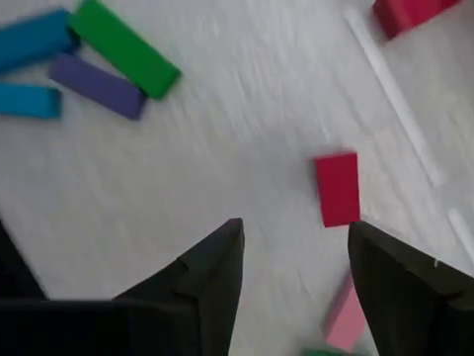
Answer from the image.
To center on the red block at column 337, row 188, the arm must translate right.
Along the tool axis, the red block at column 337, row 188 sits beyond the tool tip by 14cm.
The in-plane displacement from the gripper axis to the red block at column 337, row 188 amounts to 4cm right and 4cm down.
